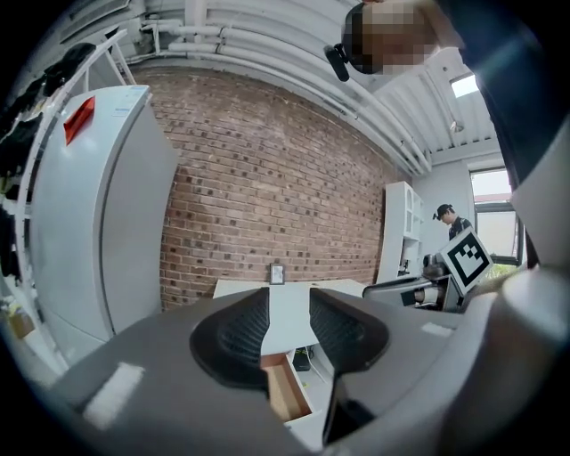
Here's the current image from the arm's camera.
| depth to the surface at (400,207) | 1.23 meters |
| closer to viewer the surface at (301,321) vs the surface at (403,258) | the surface at (301,321) |
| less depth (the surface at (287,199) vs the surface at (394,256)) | the surface at (287,199) |
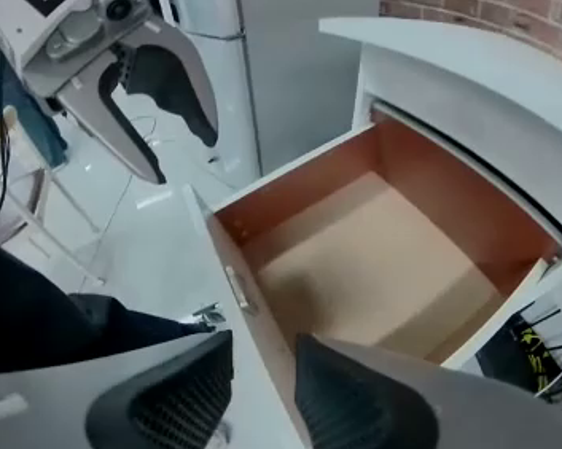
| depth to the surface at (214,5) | 0.42 meters |
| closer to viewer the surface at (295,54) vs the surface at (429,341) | the surface at (429,341) |
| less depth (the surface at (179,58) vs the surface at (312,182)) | the surface at (179,58) |
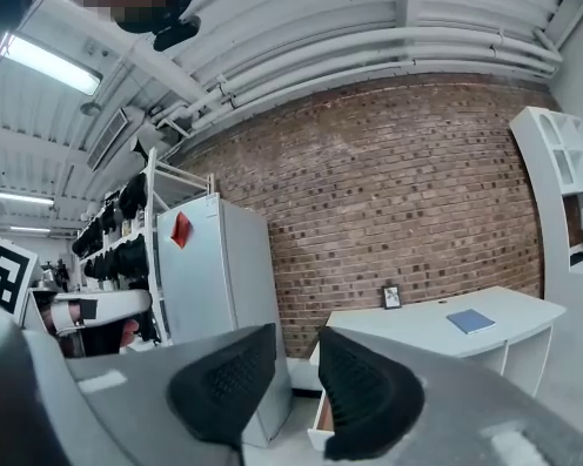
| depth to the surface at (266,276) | 1.10 meters |
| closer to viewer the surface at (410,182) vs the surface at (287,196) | the surface at (410,182) |
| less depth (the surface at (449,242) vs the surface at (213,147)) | the surface at (449,242) |
